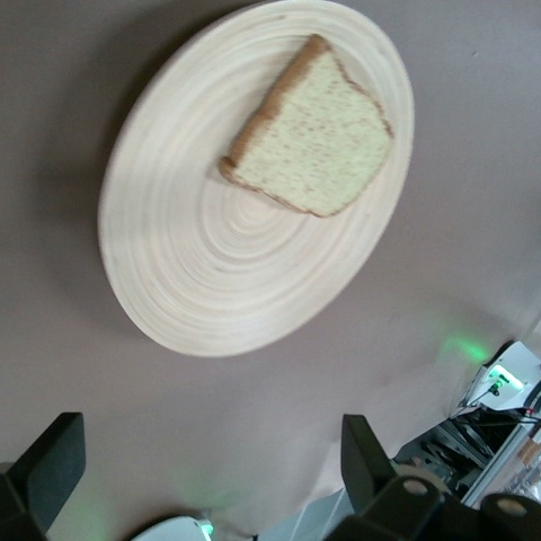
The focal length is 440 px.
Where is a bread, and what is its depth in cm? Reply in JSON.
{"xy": [316, 143], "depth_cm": 34.9}
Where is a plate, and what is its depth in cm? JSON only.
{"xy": [218, 269], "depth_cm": 39.3}
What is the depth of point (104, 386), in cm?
41.2
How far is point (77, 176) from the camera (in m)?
0.298
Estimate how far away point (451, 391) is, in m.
1.112
